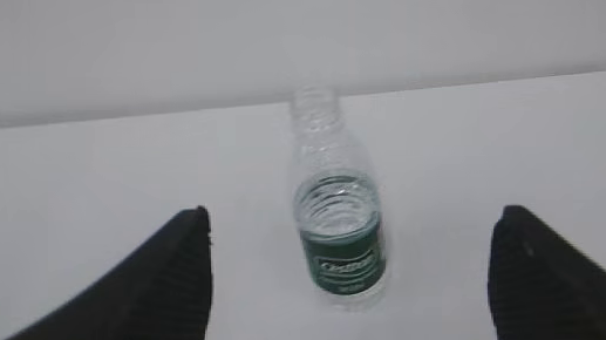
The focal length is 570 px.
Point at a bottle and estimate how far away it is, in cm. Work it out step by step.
Location: (338, 226)
Opposite edges: (292, 199), (376, 185)
Size in pixels = √((376 − 292)² + (199 − 185)²) = 85 px
Physical size ≈ 5.5 cm
Depth = focal length × physical size ÷ size in pixels = 570 × 5.5 ÷ 85 = 36.9 cm
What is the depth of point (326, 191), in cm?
36.4
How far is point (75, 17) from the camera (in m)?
0.58
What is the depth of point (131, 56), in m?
0.61
